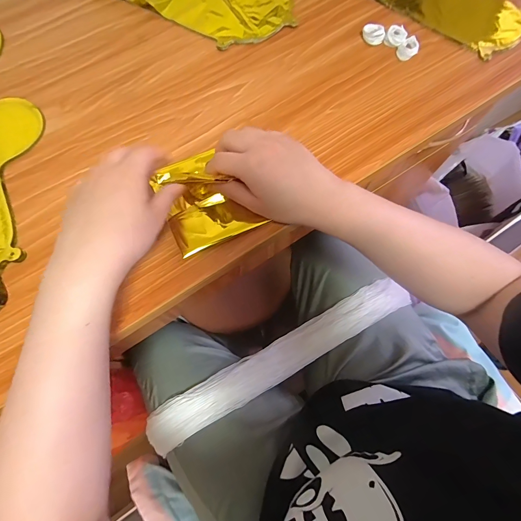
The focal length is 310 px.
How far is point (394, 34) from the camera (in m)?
0.412
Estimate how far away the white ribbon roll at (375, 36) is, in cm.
42.0
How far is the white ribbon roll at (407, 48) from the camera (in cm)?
41.1
